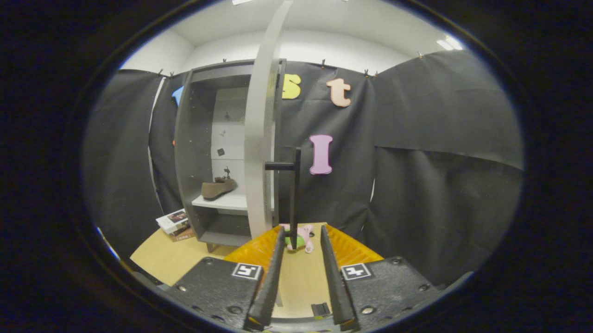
Question: I need to know which of the spot at pixel column 335, row 196 and the white shelf @ column 227, row 202 is farther from the camera.
Answer: spot at pixel column 335, row 196

Question: I need to know if the grey shoe cabinet @ column 194, row 152 is closer than 0.3 meters to the camera.
Answer: no

Question: Which is the closer of the two, the spot at pixel column 319, row 70 or the spot at pixel column 422, row 131?
Answer: spot at pixel column 422, row 131

Question: What's the camera's distance to the spot at pixel column 377, row 85? Give it in meters.
Answer: 0.91

Question: The spot at pixel column 198, row 105 is less than 0.32 meters from camera, true?
Answer: no

Question: The spot at pixel column 345, row 148 further away than the spot at pixel column 240, row 205?
Answer: yes

